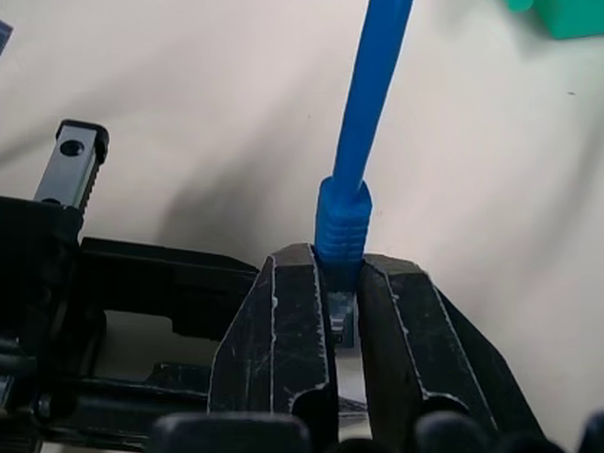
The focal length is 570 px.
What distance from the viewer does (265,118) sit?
0.634 ft

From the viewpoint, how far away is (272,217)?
0.552ft

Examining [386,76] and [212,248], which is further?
[212,248]

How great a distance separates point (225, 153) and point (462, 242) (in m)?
0.080

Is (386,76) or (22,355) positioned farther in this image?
(22,355)

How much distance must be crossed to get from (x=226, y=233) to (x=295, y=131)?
45mm

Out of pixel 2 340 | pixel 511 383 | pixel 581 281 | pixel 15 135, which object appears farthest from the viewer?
pixel 15 135

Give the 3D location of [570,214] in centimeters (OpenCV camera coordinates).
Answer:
(7.7, -0.3, 16.4)

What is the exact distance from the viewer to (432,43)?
0.697 ft

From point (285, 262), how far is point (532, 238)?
9.4 centimetres

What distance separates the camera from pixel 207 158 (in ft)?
0.611

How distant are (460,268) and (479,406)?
0.096m

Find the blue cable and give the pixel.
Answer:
(381, 40)

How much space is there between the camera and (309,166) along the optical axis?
0.179m

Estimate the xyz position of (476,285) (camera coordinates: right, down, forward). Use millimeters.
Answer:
(47, 16, 154)

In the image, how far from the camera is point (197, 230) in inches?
6.53

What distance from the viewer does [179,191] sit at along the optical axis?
178 millimetres

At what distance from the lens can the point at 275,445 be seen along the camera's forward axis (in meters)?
0.057
